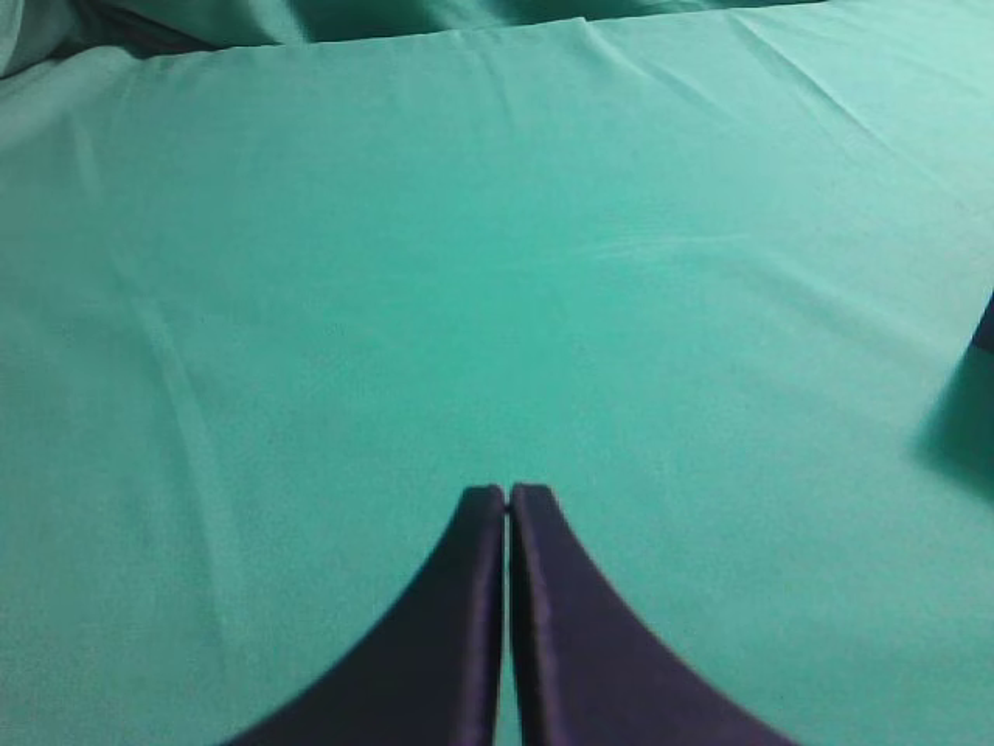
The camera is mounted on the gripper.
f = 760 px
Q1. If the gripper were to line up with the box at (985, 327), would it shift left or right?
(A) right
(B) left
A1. (A) right

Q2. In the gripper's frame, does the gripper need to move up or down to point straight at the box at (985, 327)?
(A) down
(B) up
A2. (A) down

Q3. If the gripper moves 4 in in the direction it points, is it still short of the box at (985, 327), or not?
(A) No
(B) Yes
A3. (B) Yes

